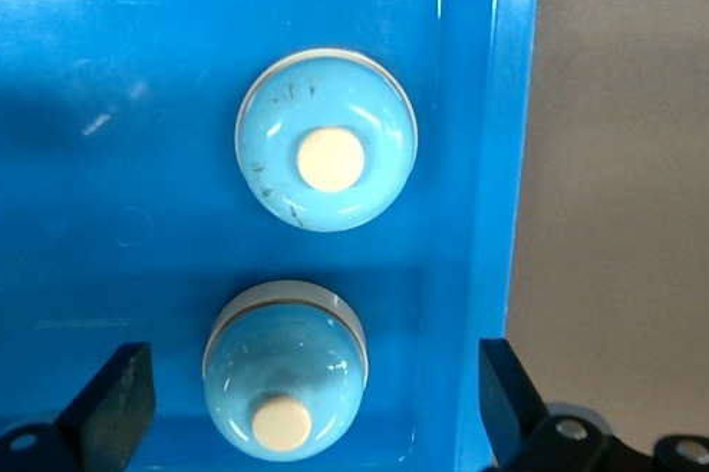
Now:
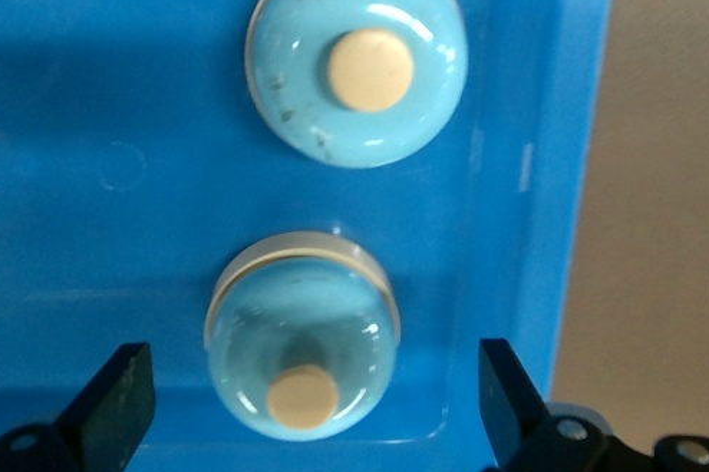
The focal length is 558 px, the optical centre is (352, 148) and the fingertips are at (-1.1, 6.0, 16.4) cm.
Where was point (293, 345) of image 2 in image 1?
[275, 378]
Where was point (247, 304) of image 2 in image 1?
[237, 344]
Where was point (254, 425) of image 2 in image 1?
[243, 447]
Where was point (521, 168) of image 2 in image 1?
[464, 222]
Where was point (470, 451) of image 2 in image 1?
out of view
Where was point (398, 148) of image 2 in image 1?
[358, 217]
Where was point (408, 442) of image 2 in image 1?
[381, 465]
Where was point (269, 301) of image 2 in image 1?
[255, 341]
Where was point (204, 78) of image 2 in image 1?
[203, 154]
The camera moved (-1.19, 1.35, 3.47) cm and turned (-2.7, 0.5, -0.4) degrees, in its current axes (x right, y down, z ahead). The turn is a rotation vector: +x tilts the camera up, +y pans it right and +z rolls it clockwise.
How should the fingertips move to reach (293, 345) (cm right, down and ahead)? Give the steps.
Match in image 1: (275, 378)
Lens distortion: small
Without the rotation = (275, 378) rotated by (2.7, -0.5, 0.4) degrees = (270, 348)
Disparity in x = 270 - 293 = -23 px
Pixels from centre = 270 - 352 = -82 px
Depth = (focal length * move right - pixels from centre * move ahead) / disparity = (558 * (-1.19) - (-82) * 3.47) / (-23) = (-664.02 - (-284.54)) / (-23) = -379.48 / (-23) = 16.5 cm
Right of the camera = (x - centre x) * depth / focal length = (293 - 352) * 16.5 / 558 = -1.7 cm
Down from the camera = (y - centre y) * depth / focal length = (345 - 148) * 16.5 / 558 = 5.8 cm
From the fingertips = (right, down, depth) - fingertips = (-1.7, 5.8, 16.5) - (-1.1, 6.0, 16.4) = (-0.6, -0.2, 0.1) cm
If I closed now, would that point be between the fingertips? yes
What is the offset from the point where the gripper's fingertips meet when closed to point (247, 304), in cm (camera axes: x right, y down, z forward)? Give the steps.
Match in image 1: (237, 344)
Lens distortion: small
Without the rotation = (237, 344) rotated by (2.7, -0.5, 0.4) degrees = (232, 314)
Disparity in x = 232 - 247 = -15 px
Pixels from centre = 232 - 352 = -120 px
Depth = (focal length * move right - pixels from centre * move ahead) / disparity = (558 * (-1.19) - (-120) * 3.47) / (-15) = (-664.02 - (-416.4)) / (-15) = -247.62 / (-15) = 16.5 cm
Right of the camera = (x - centre x) * depth / focal length = (247 - 352) * 16.5 / 558 = -3.1 cm
Down from the camera = (y - centre y) * depth / focal length = (304 - 148) * 16.5 / 558 = 4.6 cm
From the fingertips = (right, down, depth) - fingertips = (-3.1, 4.6, 16.5) - (-1.1, 6.0, 16.4) = (-2.0, -1.4, 0.1) cm
If I closed now, would that point be between the fingertips? maybe
